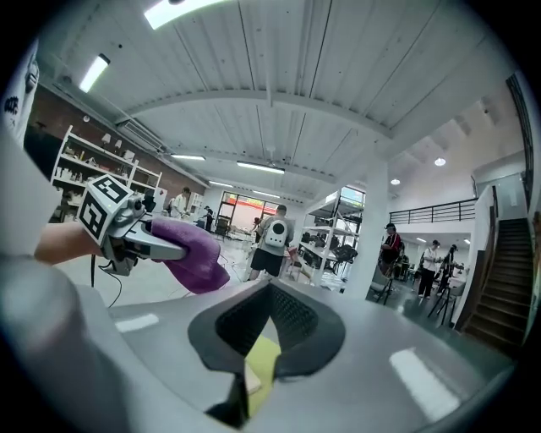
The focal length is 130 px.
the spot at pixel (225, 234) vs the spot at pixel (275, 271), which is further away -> the spot at pixel (225, 234)
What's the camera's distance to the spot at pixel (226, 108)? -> 1.6 m
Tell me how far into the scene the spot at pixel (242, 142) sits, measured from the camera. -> 2.6 m
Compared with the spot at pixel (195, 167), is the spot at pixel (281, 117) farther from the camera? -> no
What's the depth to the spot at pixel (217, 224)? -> 4.8 m
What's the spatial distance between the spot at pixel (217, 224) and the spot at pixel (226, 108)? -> 4.0 m
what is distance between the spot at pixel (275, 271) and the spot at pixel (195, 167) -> 4.7 m
